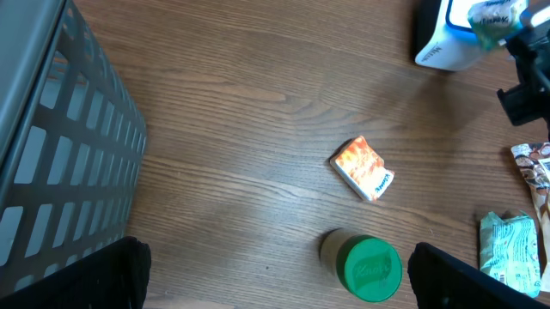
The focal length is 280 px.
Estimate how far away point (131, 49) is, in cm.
37.4
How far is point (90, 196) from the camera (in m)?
0.195
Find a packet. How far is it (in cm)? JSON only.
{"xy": [357, 163], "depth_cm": 36.4}
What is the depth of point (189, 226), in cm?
35.2
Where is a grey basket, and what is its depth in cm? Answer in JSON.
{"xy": [73, 136], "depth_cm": 15.8}
